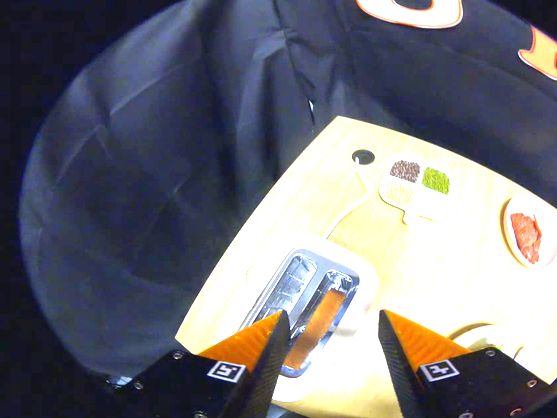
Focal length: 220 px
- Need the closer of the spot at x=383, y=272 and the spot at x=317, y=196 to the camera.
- The spot at x=383, y=272.
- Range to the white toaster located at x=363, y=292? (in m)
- 0.176m.
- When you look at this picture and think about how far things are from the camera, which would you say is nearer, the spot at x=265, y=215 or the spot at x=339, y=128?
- The spot at x=265, y=215.
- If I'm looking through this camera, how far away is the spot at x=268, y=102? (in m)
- 0.705m.
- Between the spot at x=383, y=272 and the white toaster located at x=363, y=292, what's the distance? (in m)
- 0.179m.
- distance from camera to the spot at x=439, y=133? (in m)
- 0.502m.
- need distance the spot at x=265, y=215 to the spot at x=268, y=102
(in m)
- 0.520m.
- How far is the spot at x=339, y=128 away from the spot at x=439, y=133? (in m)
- 0.320m.
